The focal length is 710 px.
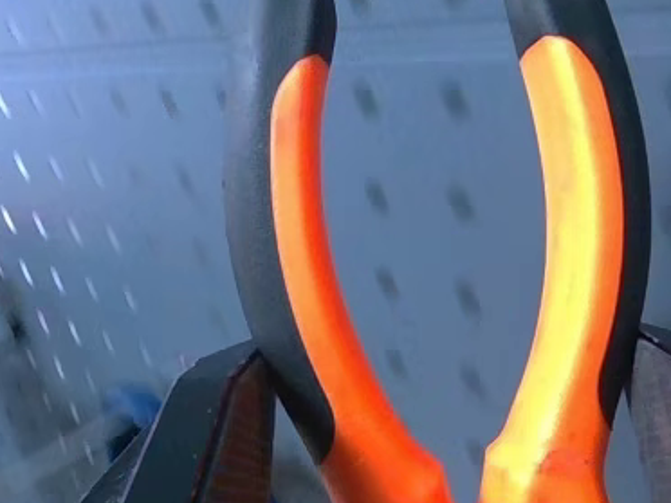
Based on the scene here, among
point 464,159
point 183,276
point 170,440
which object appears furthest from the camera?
point 183,276

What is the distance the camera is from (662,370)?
0.273 ft

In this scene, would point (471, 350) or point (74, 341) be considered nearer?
point (471, 350)

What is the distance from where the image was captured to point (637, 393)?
0.090 meters

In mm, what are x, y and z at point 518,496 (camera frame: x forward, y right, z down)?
(84, 22, 30)

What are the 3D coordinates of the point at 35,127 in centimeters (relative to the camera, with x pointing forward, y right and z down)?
(28.0, -11.4, -4.7)

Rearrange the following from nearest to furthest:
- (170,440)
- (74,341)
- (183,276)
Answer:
(170,440)
(183,276)
(74,341)

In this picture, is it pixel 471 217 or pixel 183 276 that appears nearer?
pixel 471 217

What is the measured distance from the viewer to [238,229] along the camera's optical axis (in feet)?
0.292

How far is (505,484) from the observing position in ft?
0.280

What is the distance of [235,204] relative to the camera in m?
0.089

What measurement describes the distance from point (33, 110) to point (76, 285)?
7.0 centimetres

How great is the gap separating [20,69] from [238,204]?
0.220 m

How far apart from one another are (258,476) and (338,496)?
0.035ft

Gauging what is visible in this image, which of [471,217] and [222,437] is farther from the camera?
[471,217]

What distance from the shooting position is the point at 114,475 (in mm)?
71

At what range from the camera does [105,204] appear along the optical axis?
263 mm

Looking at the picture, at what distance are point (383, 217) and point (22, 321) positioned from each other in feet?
0.713

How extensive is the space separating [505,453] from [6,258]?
0.952 feet

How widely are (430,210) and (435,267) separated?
0.050 ft

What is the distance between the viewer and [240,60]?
3.63 inches

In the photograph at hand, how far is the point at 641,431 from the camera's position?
9.0cm

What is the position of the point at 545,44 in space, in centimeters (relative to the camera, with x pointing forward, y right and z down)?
(9.1, 2.7, -2.7)
